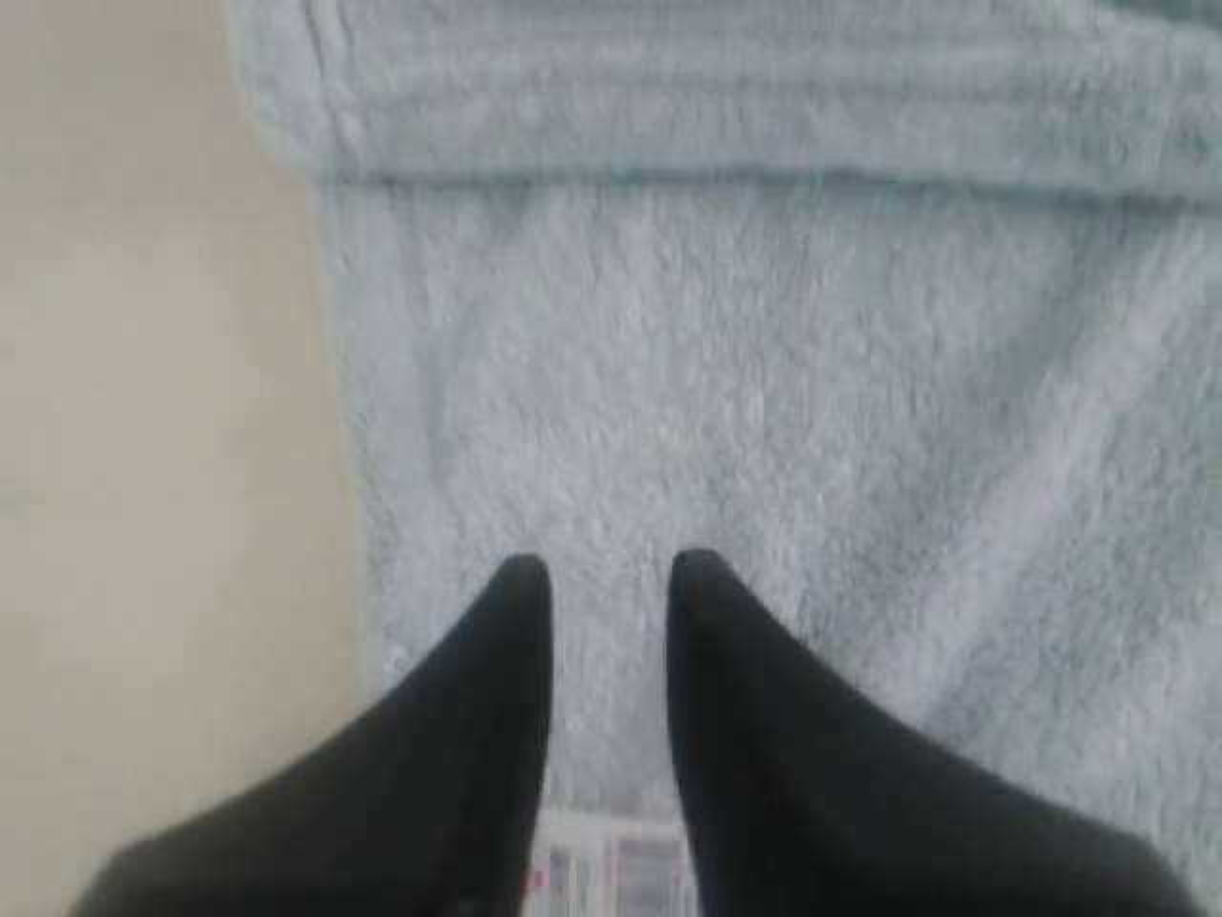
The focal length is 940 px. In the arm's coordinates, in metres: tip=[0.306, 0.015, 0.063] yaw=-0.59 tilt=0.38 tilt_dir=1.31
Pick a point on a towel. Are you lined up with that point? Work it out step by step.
Towel: at (825, 291)
Where the gripper would land: (663, 565)
Offset right in the image ≈ 0.033 m
Offset up in the image ≈ 0.058 m
Image right, in the arm's axes = (cos(yaw), sin(yaw)) = (cos(-0.59), sin(-0.59)) = (0.831, -0.556)
Image up, in the arm's axes = (-sin(yaw), cos(yaw)) = (0.556, 0.831)
Move = offset right × image right + offset up × image up = 0.033 × (0.831, -0.556) + 0.058 × (0.556, 0.831) = (0.060, 0.030) m
Target = tip + move = (0.306, 0.015) + (0.060, 0.030) = (0.366, 0.045) m
Distance to move = √(0.060² + 0.030²) = 0.067 m
Lined up (within 0.02 m)? 0.067 ≥ 0.02, so no
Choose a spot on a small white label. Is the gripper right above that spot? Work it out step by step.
Small white label: at (596, 864)
Where the gripper would land: (663, 565)
Offset right in the image ≈ -0.014 m
Offset up in the image ≈ -0.061 m
Image right, in the arm's axes = (cos(yaw), sin(yaw)) = (cos(-0.59), sin(-0.59)) = (0.831, -0.556)
Image up, in the arm's axes = (-sin(yaw), cos(yaw)) = (0.556, 0.831)
Move = offset right × image right + offset up × image up = -0.014 × (0.831, -0.556) + (-0.061) × (0.556, 0.831) = (-0.046, -0.043) m
Target = tip + move = (0.306, 0.015) + (-0.046, -0.043) = (0.260, -0.028) m
Distance to move = √((-0.046)² + (-0.043)²) = 0.063 m
Lined up (within 0.02 m)? 0.063 ≥ 0.02, so no
